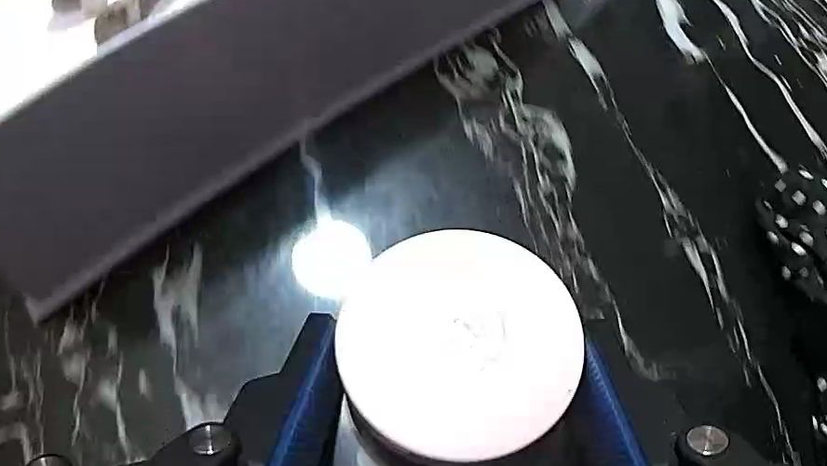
(1) Judging by the image, how wide do you think the round white flat-topped container is?
Solution: About 4.7 centimeters, judging by the image.
(2) If you measured straight from the lilac cardboard box at (105,158) to the round white flat-topped container at (456,335) with a ruler, what would you get?
Solution: Close to 8.3 centimeters.
(3) i need the depth for the lilac cardboard box
Solution: 10.8 centimeters, roughly.
